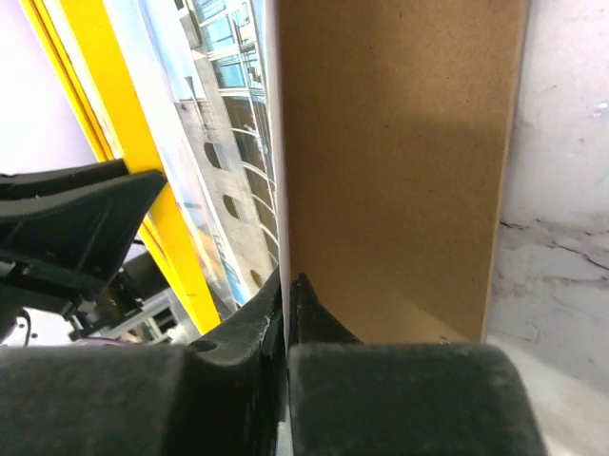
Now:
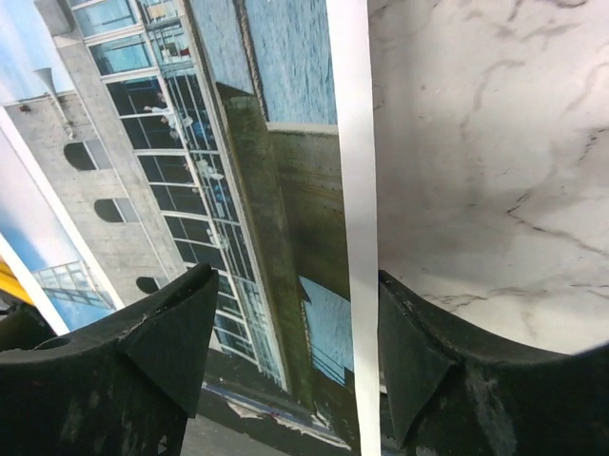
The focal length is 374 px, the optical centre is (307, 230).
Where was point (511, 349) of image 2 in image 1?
on the gripper
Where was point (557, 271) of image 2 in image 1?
out of view
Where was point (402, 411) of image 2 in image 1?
on the gripper
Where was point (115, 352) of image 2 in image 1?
on the gripper
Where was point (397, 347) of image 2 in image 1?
on the gripper
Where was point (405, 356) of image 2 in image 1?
on the gripper
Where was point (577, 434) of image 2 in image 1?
on the gripper
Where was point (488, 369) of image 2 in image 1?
on the gripper
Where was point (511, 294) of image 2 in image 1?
out of view
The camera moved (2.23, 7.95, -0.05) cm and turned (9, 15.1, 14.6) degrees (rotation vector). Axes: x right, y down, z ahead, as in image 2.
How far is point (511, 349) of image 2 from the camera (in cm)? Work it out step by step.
In image 1: it moves with the camera, so can't triangulate
Depth by eye ≈ 7.2 cm
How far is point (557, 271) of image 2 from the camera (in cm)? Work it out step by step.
In image 1: out of view, so can't triangulate
Depth by eye ≈ 12.5 cm
